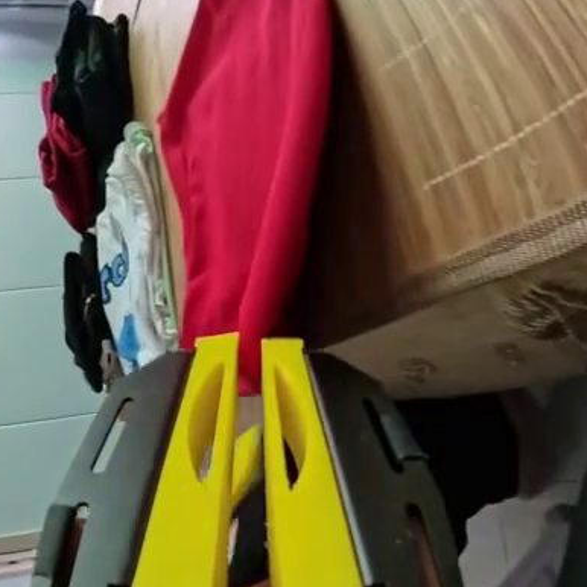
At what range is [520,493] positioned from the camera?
0.715 meters

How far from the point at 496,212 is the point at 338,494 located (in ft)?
0.445

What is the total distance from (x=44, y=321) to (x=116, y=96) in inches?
47.59

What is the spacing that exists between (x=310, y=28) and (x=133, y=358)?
64.8 centimetres

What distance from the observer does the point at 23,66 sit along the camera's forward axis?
6.176ft

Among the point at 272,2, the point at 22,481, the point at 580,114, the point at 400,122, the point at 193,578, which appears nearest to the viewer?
the point at 193,578

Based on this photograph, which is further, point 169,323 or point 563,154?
point 169,323

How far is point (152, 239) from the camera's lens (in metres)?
0.572

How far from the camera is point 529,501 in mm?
697

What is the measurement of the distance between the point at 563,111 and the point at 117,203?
0.702 m

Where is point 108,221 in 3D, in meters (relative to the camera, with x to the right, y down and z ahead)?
(-0.345, -0.145, 0.754)

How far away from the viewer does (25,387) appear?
147.8 cm

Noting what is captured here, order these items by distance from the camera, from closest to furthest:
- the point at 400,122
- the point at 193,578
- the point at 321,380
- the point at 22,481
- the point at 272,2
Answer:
the point at 193,578, the point at 321,380, the point at 400,122, the point at 272,2, the point at 22,481

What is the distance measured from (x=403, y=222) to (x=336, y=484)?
0.494ft

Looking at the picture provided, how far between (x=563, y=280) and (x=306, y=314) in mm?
150

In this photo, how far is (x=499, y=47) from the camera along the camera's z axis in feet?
0.504

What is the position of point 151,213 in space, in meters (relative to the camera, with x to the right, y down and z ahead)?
(-0.199, -0.117, 0.579)

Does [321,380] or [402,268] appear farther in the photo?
[402,268]

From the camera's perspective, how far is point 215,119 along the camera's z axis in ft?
1.208

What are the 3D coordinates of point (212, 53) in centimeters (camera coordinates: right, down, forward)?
(-7.1, -22.6, 36.3)

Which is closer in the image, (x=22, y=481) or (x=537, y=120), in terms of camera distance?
(x=537, y=120)

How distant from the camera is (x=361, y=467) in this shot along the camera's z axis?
7.7 cm

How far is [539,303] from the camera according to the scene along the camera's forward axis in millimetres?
176
